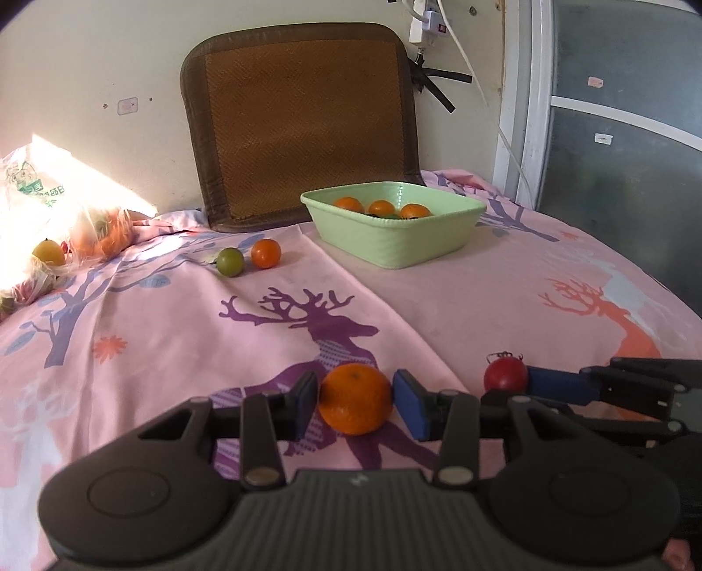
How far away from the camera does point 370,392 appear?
13.5 cm

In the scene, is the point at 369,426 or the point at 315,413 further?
the point at 315,413

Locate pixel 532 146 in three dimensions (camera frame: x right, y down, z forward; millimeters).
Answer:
(382, -339, 583)

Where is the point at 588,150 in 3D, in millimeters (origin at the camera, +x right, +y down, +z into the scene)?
(452, -295, 472)

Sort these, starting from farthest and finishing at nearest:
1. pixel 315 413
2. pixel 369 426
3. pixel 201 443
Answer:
pixel 315 413
pixel 369 426
pixel 201 443

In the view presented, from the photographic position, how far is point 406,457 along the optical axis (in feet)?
0.481

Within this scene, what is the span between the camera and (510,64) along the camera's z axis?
532 millimetres

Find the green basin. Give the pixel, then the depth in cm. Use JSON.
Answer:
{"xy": [395, 246], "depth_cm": 28.7}

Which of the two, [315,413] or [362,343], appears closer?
[315,413]

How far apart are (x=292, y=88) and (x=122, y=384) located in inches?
18.04

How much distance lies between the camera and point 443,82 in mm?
526

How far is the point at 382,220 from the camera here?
0.265 meters

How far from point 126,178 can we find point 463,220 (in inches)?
18.88

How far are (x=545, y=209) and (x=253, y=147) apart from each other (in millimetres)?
604

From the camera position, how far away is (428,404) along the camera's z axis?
0.108m

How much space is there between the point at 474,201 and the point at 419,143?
291mm

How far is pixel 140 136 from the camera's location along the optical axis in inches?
14.23

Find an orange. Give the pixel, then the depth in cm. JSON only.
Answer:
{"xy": [354, 399], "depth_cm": 13.3}

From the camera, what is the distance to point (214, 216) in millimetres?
458
